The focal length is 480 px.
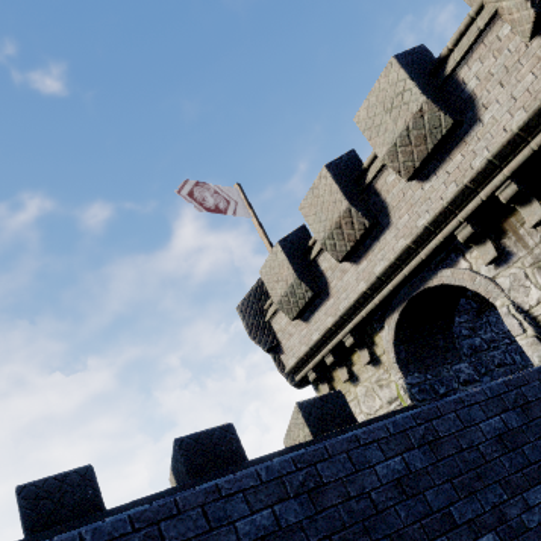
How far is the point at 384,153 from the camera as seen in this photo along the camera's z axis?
10391 mm

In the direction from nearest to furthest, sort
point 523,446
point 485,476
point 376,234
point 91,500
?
point 485,476
point 523,446
point 91,500
point 376,234

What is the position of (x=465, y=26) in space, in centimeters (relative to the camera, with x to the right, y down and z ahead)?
(316, -393, 948)

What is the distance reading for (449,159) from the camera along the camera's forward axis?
983cm

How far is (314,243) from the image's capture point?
1318 cm

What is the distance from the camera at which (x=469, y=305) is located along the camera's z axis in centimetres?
1701

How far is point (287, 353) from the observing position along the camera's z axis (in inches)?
573

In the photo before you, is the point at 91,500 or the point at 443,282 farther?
the point at 443,282

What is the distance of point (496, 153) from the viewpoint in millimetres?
9074

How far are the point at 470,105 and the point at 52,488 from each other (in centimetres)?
980

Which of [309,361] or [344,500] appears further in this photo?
[309,361]

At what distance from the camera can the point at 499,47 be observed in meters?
9.01

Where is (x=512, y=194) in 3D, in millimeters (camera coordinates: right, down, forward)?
(3972, -1140, 9068)

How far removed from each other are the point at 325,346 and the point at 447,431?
709 centimetres

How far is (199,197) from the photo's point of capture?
15946 mm

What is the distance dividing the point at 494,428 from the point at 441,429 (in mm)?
895

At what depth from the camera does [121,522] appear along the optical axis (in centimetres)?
399

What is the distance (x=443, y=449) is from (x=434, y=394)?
230 inches

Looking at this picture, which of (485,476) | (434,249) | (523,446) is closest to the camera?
(485,476)

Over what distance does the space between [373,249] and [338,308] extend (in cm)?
187

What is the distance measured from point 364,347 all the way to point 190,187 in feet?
25.1

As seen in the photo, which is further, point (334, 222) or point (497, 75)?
point (334, 222)

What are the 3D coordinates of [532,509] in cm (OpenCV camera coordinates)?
(321, 299, 602)
